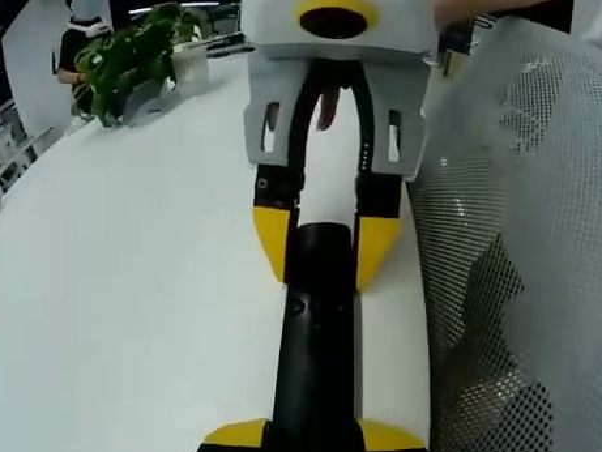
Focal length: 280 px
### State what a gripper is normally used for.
A gripper is normally used for grasping, holding and moving objects.

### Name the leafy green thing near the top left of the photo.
It is a bunch of green leaves, like a plant or leafy vegetable.

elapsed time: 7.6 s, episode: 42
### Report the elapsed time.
The elapsed time is 7.6 s.

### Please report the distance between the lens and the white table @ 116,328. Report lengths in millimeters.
Approx. 154 millimeters

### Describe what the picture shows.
A gripper with yellow-tipped jaws holds a black cylindrical object over a white surface, with a grey perforated mesh on the right and green leaves in the background.

